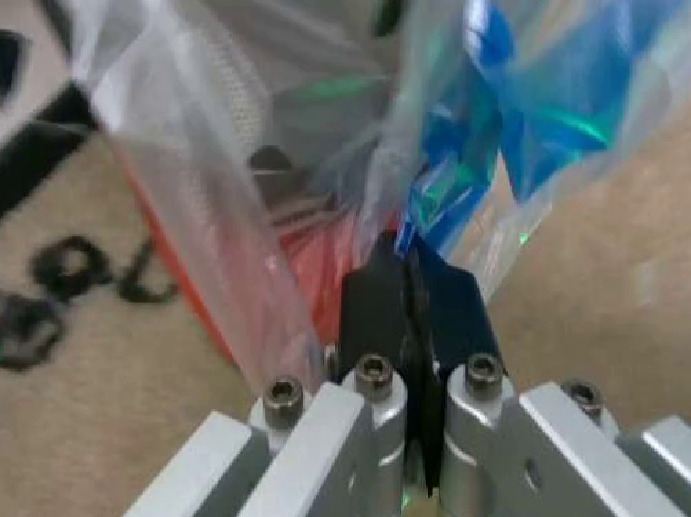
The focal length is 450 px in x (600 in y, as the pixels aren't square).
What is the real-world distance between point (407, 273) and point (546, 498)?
58mm

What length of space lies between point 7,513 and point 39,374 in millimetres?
87

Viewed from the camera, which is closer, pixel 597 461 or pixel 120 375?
pixel 597 461

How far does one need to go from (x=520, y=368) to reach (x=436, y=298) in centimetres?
32.6

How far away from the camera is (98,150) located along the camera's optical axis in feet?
1.621

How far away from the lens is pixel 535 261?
1.433ft

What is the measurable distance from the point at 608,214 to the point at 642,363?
0.390 ft

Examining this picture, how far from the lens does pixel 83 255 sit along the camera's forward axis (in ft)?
1.480

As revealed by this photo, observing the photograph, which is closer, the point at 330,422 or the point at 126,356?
the point at 330,422

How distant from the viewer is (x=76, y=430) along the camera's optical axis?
395 mm

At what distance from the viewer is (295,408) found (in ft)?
0.291

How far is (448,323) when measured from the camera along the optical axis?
0.104 m

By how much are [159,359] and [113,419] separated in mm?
52

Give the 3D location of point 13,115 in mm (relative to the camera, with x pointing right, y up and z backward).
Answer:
(-312, 101, -430)

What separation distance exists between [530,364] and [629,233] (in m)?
0.158

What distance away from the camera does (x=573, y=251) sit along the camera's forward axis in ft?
1.443

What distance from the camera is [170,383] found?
40.9 cm

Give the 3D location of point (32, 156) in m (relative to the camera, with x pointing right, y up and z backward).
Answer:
(-0.312, 0.076, -0.456)

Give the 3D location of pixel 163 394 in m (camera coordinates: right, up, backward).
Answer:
(-0.161, -0.091, -0.405)

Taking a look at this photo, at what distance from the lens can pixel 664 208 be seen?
1.487ft
